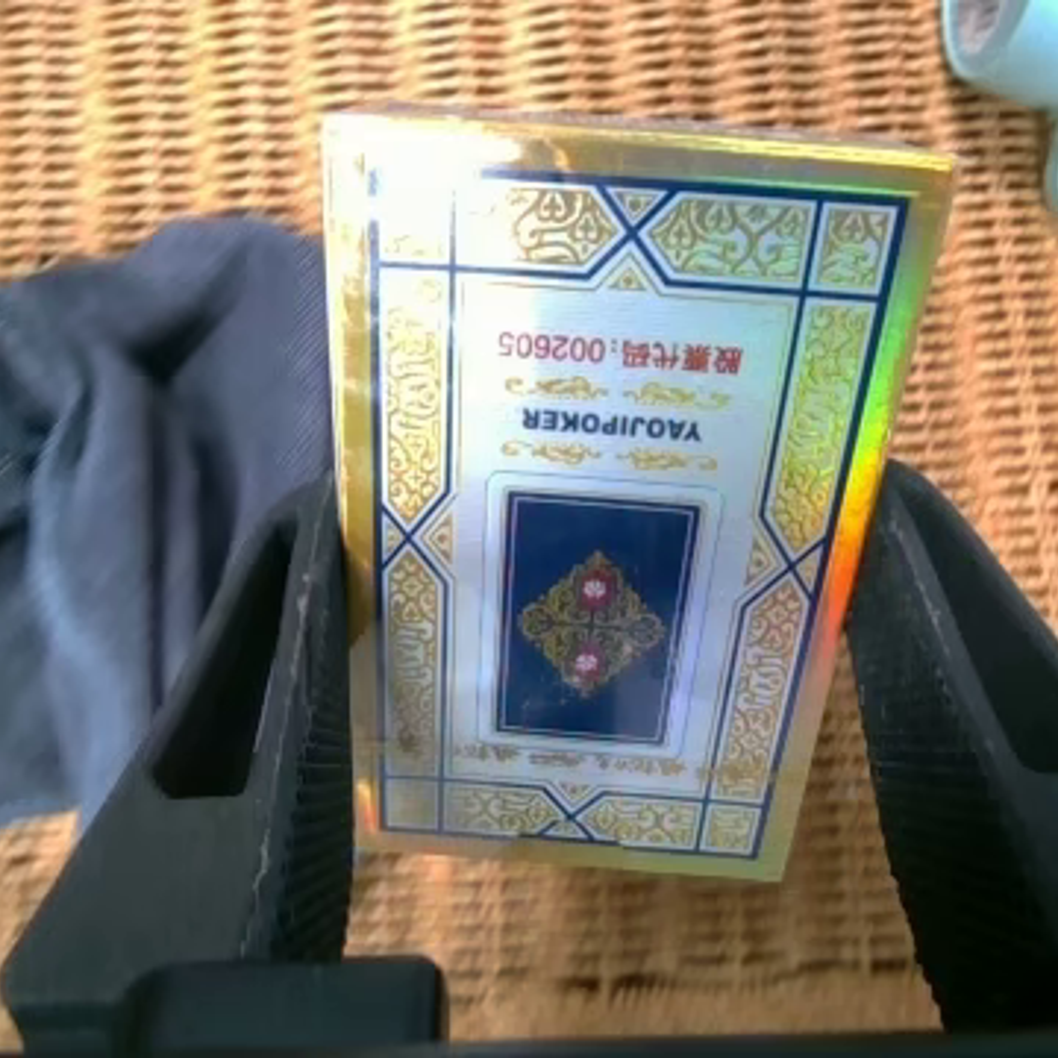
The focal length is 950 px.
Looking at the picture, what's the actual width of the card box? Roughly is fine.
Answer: approx. 0.06 m
